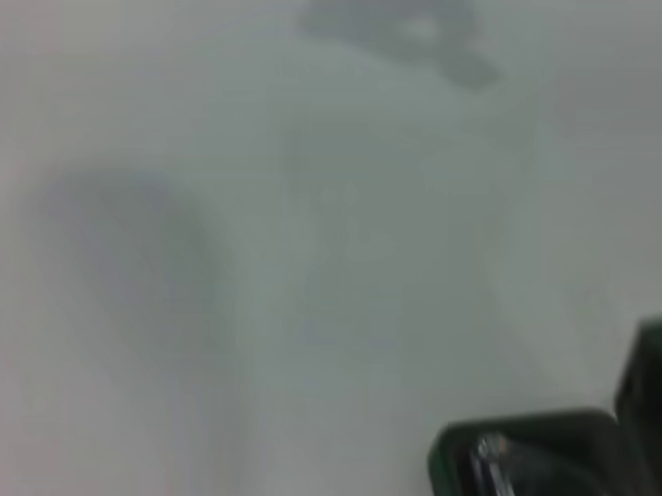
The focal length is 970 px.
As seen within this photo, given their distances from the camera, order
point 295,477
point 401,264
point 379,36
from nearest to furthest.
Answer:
point 295,477, point 401,264, point 379,36

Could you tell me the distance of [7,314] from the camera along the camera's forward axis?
317mm

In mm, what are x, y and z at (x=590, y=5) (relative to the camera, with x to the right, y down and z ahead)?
(134, -125, 502)

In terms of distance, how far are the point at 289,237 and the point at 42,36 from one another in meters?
0.137

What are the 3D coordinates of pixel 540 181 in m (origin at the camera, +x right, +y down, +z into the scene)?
(0.087, -0.028, 0.403)

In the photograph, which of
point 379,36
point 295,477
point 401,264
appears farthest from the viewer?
point 379,36

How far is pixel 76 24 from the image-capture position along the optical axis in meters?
0.411

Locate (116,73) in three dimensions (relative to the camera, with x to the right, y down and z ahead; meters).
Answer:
(-0.086, -0.070, 0.399)

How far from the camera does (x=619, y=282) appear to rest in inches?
14.69

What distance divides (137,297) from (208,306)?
0.023 m

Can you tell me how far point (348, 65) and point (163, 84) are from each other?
83 millimetres

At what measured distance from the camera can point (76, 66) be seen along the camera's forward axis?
0.396 m

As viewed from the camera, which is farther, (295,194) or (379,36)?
(379,36)

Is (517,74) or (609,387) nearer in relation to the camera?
(609,387)

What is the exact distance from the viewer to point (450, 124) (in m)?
0.416

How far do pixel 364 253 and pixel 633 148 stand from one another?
0.492 ft

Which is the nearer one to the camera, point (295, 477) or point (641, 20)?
point (295, 477)

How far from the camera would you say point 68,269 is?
33.1 cm

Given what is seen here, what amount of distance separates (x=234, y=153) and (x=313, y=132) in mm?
36

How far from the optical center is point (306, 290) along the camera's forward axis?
0.343 meters

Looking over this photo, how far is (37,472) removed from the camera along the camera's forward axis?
286 mm

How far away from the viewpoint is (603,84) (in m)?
0.460

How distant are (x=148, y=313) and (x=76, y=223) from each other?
0.150 feet
